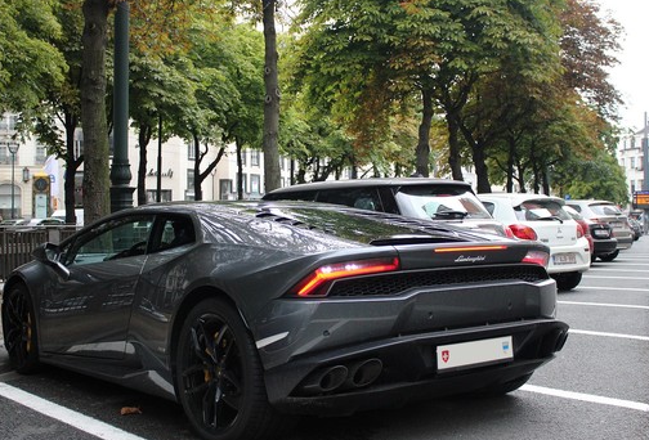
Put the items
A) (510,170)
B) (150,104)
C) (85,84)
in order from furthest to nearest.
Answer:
(510,170)
(150,104)
(85,84)

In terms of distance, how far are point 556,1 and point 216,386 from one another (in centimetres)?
2263

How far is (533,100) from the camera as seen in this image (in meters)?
30.0

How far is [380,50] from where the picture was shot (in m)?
21.4

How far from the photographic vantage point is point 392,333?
3808 millimetres

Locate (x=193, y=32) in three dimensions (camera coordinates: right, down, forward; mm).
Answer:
(-4929, -7067, 28532)

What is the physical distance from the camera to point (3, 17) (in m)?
18.2

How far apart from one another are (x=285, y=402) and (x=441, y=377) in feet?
2.72

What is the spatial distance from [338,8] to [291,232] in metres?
17.5

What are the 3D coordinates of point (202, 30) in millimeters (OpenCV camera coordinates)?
(-4463, -6968, 27751)

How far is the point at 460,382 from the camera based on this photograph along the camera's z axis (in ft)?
13.3

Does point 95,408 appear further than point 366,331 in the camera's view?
Yes

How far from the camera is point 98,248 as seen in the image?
5.57 meters

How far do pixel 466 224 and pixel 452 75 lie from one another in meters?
14.5

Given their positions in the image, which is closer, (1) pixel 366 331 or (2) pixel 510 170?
(1) pixel 366 331

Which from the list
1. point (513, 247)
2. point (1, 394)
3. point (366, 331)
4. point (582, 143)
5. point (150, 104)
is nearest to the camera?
point (366, 331)

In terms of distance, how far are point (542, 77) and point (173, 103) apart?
1180cm

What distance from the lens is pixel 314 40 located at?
21.5m

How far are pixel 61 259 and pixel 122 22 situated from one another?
5.53 meters

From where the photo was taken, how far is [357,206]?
27.4 feet

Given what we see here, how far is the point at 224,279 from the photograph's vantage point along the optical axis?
4.06 m

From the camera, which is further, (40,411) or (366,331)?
(40,411)

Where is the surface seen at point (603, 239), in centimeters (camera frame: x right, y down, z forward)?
(719, 51, 1956)
